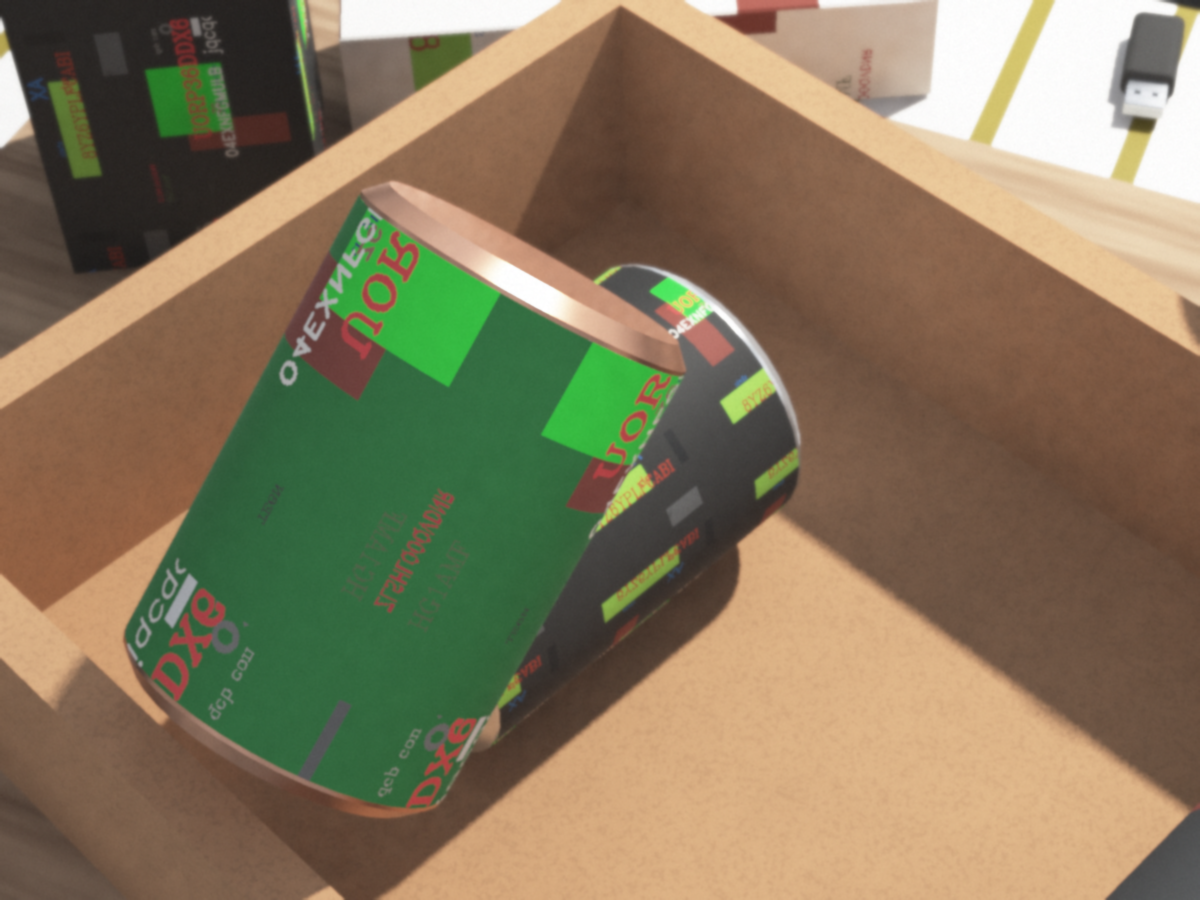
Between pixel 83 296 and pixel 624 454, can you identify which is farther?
pixel 83 296

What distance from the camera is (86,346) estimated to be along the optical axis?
0.563 metres

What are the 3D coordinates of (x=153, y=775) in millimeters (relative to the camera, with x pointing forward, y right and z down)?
(482, -91, 67)

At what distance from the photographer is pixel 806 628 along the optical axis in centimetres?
58.9

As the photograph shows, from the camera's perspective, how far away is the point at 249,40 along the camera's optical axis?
2.066ft

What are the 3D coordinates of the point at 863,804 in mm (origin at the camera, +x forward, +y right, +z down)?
(555, 62, 84)

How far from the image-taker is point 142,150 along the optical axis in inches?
25.75

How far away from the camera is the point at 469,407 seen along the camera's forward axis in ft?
1.434

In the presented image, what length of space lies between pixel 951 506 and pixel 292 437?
225mm

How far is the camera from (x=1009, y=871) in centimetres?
54.2

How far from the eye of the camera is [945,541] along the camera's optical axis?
60.6 cm

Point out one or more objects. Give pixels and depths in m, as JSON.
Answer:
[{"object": "can", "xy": [398, 506], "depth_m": 0.440}]

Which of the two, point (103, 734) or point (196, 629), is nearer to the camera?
point (196, 629)

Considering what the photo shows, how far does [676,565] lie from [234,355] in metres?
0.132

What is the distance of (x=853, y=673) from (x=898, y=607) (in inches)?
0.93

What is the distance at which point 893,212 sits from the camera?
1.979 feet

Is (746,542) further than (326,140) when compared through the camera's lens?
No

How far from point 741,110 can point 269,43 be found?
0.128m
